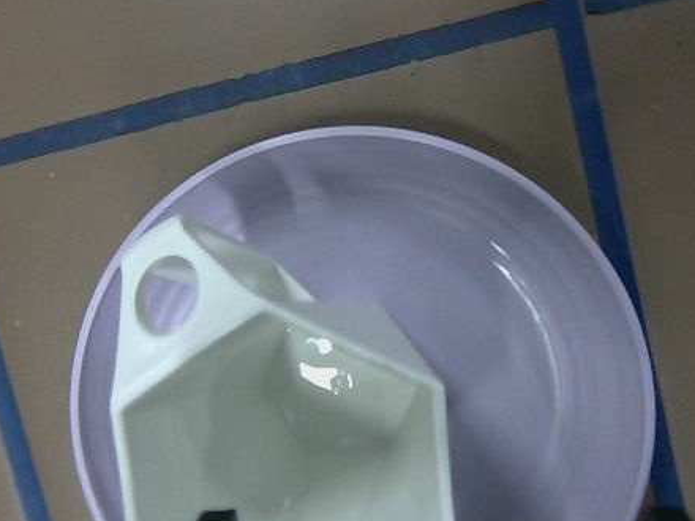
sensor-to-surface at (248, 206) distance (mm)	256
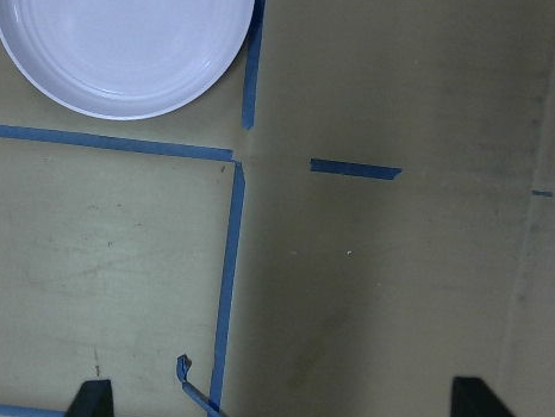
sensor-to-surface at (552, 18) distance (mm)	441
